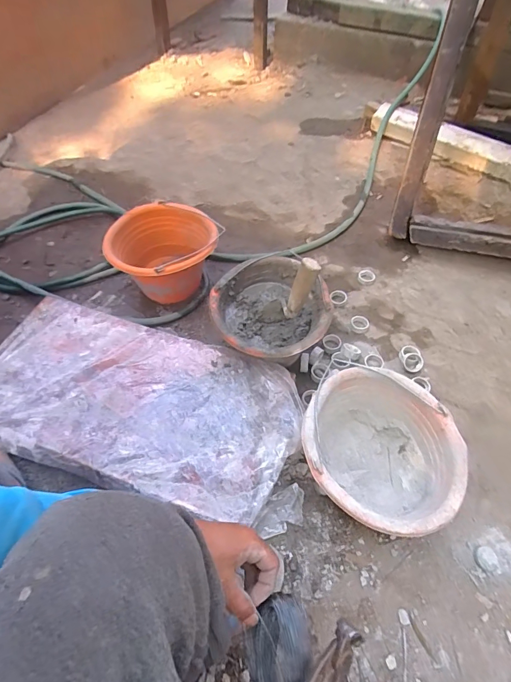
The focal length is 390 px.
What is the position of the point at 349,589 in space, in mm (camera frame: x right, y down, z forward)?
(153, 402, 635)

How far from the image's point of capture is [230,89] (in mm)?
1643

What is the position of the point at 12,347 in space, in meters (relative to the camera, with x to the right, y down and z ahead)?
(-0.522, 0.015, 0.839)

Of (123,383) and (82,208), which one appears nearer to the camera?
(123,383)

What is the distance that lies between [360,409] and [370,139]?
107.1 centimetres

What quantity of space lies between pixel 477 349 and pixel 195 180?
0.98 m

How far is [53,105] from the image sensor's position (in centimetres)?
165.3

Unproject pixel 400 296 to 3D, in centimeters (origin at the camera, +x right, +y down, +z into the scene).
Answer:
(36.7, -11.3, 99.3)

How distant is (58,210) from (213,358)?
797mm

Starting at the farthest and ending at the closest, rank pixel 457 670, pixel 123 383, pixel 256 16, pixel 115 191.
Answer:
1. pixel 256 16
2. pixel 115 191
3. pixel 123 383
4. pixel 457 670

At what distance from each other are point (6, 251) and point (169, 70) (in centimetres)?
118.4

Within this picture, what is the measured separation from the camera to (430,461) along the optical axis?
660mm

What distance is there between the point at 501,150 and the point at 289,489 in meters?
1.26

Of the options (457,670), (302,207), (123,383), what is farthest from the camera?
(302,207)

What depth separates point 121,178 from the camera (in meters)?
1.39

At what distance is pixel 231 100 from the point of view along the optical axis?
1.63m

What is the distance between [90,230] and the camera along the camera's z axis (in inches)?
46.37

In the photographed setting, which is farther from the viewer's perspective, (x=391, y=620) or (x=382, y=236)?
(x=382, y=236)

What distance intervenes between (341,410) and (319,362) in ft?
0.53

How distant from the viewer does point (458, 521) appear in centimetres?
69.7

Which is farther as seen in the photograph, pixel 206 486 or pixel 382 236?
pixel 382 236

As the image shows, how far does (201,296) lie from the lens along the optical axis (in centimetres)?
101.0

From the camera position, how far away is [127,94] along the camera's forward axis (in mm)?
1729
